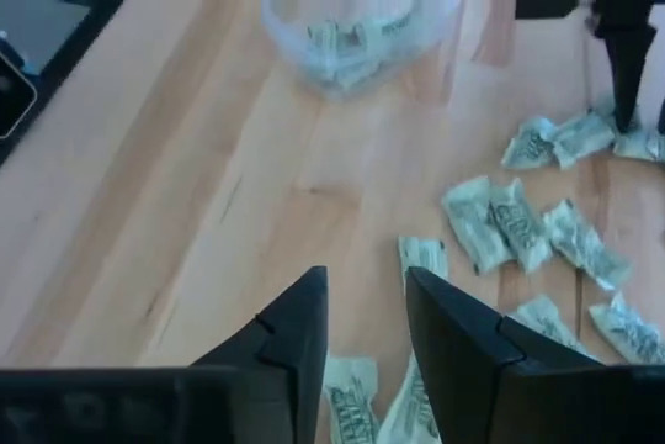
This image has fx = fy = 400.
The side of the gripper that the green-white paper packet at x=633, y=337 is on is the right.
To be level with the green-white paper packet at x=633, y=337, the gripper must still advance 79 mm.
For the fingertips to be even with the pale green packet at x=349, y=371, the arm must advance 69 mm.
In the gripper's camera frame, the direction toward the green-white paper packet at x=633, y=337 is down.
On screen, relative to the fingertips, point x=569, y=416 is lower.
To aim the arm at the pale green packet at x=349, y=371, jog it 4 mm to the left and 88 mm down.
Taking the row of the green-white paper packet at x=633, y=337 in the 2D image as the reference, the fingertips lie above it.
